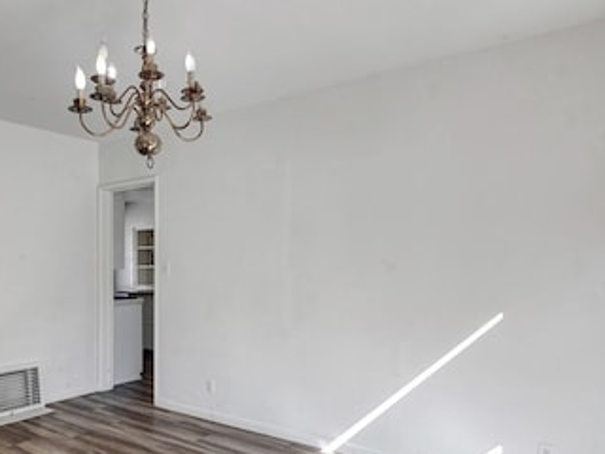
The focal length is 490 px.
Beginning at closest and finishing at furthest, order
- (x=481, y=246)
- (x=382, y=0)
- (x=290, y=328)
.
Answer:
1. (x=382, y=0)
2. (x=481, y=246)
3. (x=290, y=328)

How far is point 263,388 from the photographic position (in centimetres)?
391

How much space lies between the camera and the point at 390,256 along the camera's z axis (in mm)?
3449

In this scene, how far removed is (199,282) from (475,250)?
7.63 ft

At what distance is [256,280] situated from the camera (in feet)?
13.2

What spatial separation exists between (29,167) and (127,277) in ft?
12.6

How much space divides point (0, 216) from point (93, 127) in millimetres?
1222

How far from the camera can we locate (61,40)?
2.78 meters

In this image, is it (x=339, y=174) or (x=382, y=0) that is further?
(x=339, y=174)

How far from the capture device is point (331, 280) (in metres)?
3.65

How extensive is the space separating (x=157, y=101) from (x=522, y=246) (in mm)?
2228

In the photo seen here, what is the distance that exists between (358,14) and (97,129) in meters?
3.06

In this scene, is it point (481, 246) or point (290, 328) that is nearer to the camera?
point (481, 246)

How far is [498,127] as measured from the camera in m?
3.19

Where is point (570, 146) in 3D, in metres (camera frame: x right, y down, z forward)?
(1.44, -0.43, 3.00)

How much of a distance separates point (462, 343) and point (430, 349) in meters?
0.20

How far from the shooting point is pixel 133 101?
2078 mm

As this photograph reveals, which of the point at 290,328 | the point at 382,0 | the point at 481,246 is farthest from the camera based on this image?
the point at 290,328

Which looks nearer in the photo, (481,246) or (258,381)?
(481,246)

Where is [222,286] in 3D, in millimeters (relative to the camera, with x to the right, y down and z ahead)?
(-729, 534, 4200)

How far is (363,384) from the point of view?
3.48 m

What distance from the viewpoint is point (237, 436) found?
3.80 metres

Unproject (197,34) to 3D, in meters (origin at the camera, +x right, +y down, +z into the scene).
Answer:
(-0.63, -1.11, 2.86)
